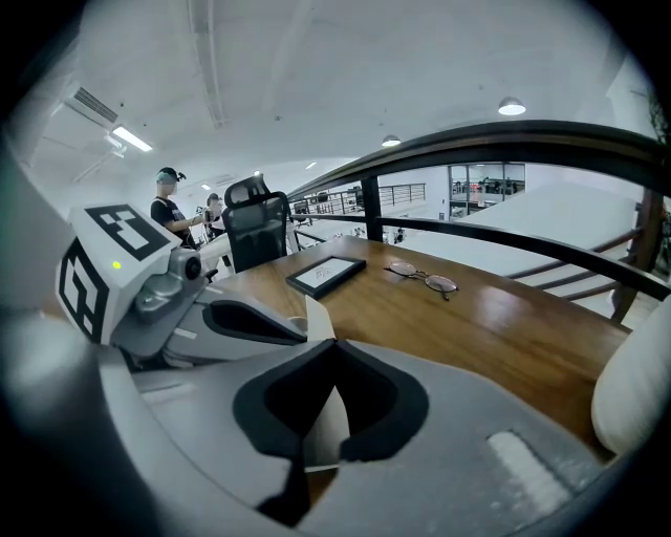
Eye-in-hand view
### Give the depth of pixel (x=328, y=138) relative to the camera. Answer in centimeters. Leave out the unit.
348.4

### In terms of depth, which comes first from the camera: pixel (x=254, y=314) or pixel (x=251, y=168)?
pixel (x=254, y=314)

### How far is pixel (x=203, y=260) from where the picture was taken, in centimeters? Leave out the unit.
92.3

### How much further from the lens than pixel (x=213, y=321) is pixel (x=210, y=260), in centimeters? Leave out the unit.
87.2

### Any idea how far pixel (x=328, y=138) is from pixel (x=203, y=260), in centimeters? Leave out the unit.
417.5

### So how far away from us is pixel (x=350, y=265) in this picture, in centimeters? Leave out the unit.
34.0

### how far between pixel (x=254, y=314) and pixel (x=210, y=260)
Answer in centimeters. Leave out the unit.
119.2

